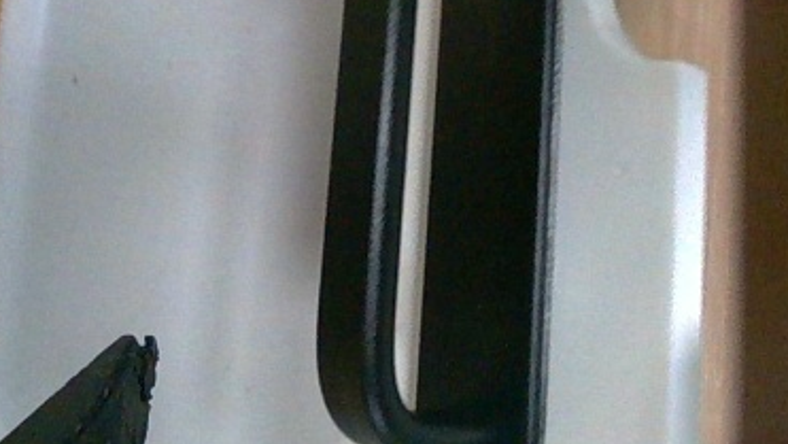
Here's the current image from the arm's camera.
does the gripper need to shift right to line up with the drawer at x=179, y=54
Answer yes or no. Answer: no
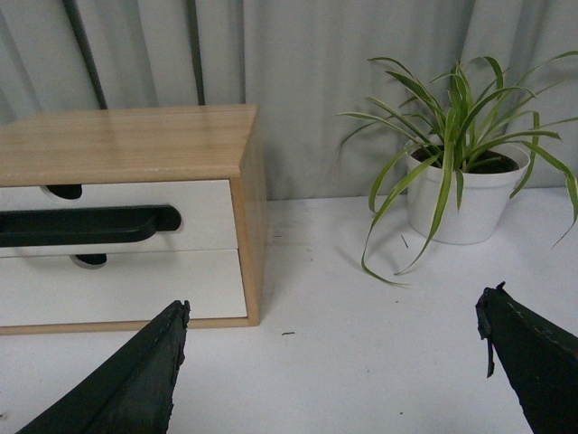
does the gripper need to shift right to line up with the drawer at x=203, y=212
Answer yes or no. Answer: no
